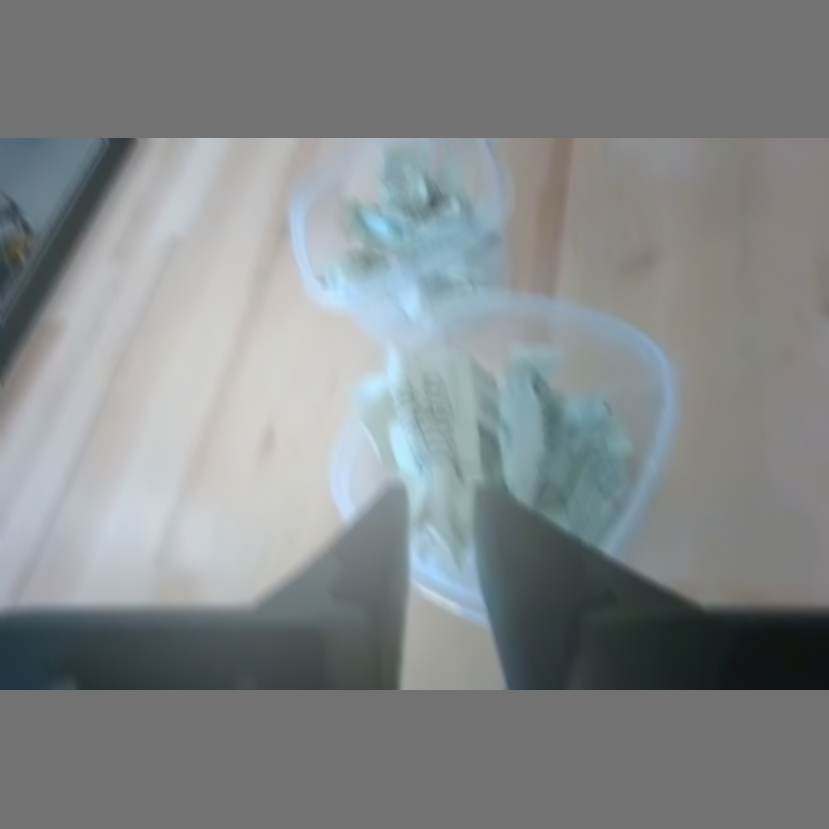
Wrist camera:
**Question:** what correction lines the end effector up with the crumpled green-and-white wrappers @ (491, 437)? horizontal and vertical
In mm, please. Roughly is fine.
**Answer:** right by 17 and up by 2

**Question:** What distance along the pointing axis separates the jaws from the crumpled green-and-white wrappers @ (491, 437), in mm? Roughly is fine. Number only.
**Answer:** 35

